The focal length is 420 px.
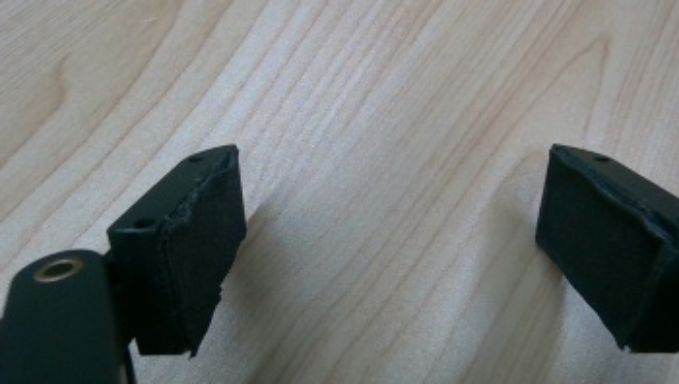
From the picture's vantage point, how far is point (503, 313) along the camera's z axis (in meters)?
0.094

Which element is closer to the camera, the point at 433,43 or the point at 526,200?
the point at 526,200

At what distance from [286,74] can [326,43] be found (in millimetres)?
16

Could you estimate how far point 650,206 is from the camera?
0.064m

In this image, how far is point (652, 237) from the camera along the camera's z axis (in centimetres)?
6.2

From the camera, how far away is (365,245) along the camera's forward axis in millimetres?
102

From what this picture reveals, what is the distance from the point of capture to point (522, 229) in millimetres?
101

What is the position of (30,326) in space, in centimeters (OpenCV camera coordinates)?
(-3.8, 1.7, 5.4)

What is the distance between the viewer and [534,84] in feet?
0.389

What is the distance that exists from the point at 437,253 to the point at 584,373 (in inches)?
1.58

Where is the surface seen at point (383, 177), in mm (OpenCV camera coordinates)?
(11, -4, 109)

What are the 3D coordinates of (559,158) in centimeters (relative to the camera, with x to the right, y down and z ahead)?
(4.5, -0.7, 8.3)

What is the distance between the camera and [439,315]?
0.310 ft

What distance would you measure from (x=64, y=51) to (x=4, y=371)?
0.114 metres

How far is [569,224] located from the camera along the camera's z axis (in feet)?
0.264

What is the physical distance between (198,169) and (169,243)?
0.021 m

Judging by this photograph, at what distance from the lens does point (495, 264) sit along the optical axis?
3.87 inches

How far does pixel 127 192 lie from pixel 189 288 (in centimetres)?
5.5

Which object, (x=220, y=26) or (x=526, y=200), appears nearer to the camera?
(x=526, y=200)

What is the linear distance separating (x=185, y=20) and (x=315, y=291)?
9.5 cm
